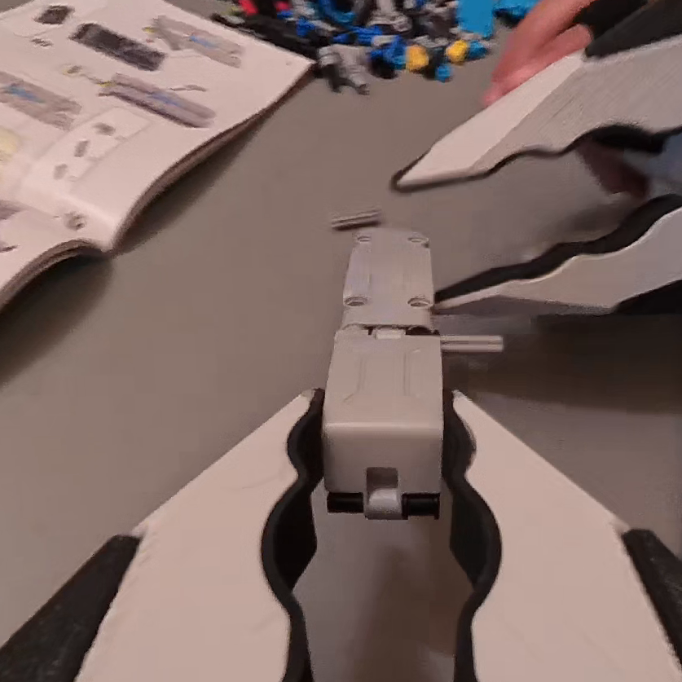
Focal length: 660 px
<question>Would you say point (x=400, y=124) or point (x=226, y=313) is farther from the camera?</question>
<answer>point (x=400, y=124)</answer>
<question>is point (x=322, y=100) nearer to camera compared to point (x=641, y=620)
Yes or no?</question>
<answer>no</answer>
<question>How far apart, point to point, are point (x=641, y=620) and point (x=239, y=134)? Use m.</question>
<answer>~0.302 m</answer>
